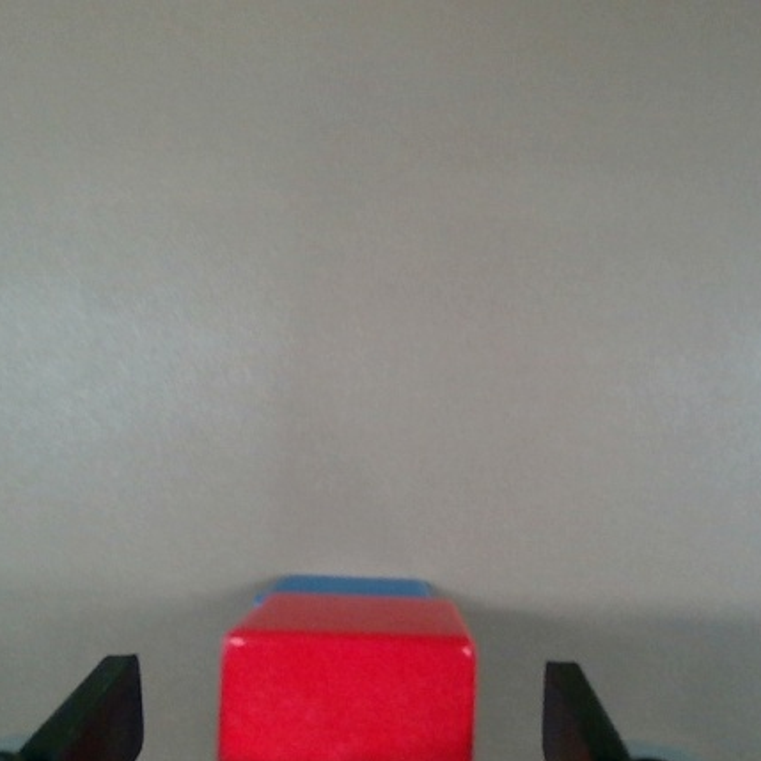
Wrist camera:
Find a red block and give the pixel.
(348,738)

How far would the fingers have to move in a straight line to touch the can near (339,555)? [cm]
I can't spot any can.

